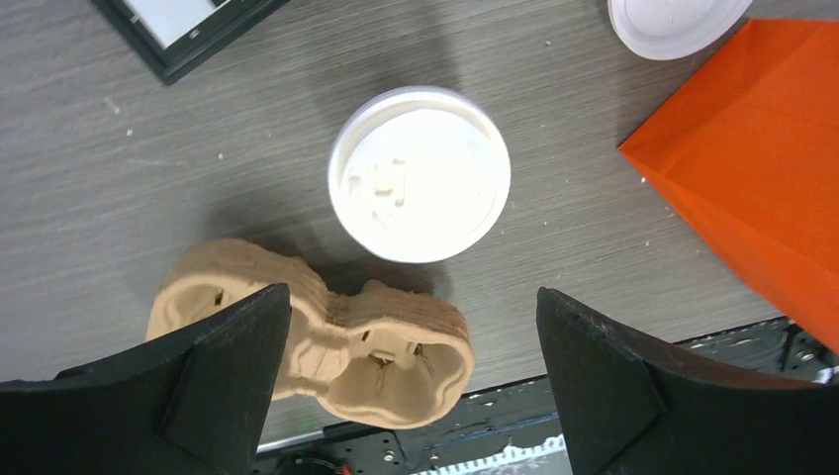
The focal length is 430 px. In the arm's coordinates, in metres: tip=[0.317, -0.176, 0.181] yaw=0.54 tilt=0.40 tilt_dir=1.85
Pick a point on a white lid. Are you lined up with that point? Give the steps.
White lid: at (665, 29)
Where the gripper would land: (399, 214)
Error right in the picture ≈ 0.174 m
Error up in the picture ≈ 0.079 m
Picture right, in the arm's axes = (cos(yaw), sin(yaw)) = (cos(0.54), sin(0.54)) = (0.858, 0.514)
Picture up, in the arm's axes = (-sin(yaw), cos(yaw)) = (-0.514, 0.858)
Move = error right · picture right + error up · picture up = 0.174 · (0.858, 0.514) + 0.079 · (-0.514, 0.858) = (0.109, 0.157) m
New position = tip + move = (0.317, -0.176) + (0.109, 0.157) = (0.426, -0.019) m
Distance to move = √(0.109² + 0.157²) = 0.191 m
Lined up (within 0.02 m)? 0.191 ≥ 0.02, so no
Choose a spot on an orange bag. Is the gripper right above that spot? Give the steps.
Orange bag: at (732, 150)
Where the gripper would land: (399, 214)
Error right in the picture ≈ 0.181 m
Error up in the picture ≈ 0.021 m
Picture right, in the arm's axes = (cos(yaw), sin(yaw)) = (cos(0.54), sin(0.54)) = (0.858, 0.514)
Picture up, in the arm's axes = (-sin(yaw), cos(yaw)) = (-0.514, 0.858)
Move = error right · picture right + error up · picture up = 0.181 · (0.858, 0.514) + 0.021 · (-0.514, 0.858) = (0.145, 0.111) m
New position = tip + move = (0.317, -0.176) + (0.145, 0.111) = (0.462, -0.065) m
Distance to move = √(0.145² + 0.111²) = 0.183 m
Lined up (within 0.02 m)? 0.183 ≥ 0.02, so no
